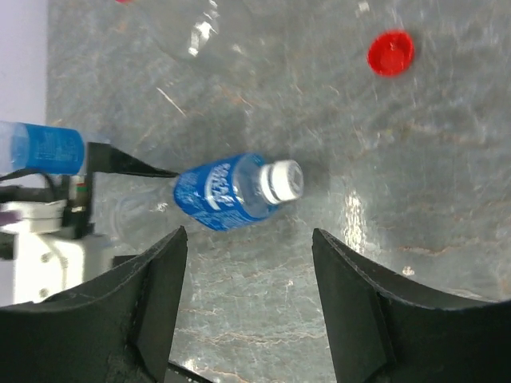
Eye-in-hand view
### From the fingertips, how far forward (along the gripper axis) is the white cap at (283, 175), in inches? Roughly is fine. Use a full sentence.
The approach depth from the fingertips to the white cap at (283, 175) is about 3 in.

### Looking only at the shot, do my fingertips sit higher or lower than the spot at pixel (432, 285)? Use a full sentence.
In the shot, the fingertips appear higher than the spot at pixel (432, 285).

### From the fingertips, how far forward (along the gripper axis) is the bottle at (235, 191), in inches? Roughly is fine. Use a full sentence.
The approach depth from the fingertips to the bottle at (235, 191) is about 3 in.

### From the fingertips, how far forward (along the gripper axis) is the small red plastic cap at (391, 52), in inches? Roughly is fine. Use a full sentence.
The approach depth from the fingertips to the small red plastic cap at (391, 52) is about 5 in.

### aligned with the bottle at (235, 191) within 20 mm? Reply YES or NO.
NO

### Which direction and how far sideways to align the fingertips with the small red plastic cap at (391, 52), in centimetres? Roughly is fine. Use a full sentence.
To be in line with the small red plastic cap at (391, 52), the fingertips should slide 10 cm right.

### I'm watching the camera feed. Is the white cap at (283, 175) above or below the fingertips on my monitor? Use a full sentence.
In the photo, the white cap at (283, 175) is above the fingertips.

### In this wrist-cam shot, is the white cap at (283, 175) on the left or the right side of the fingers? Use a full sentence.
To bring the tool in line with the white cap at (283, 175), nudge it right.

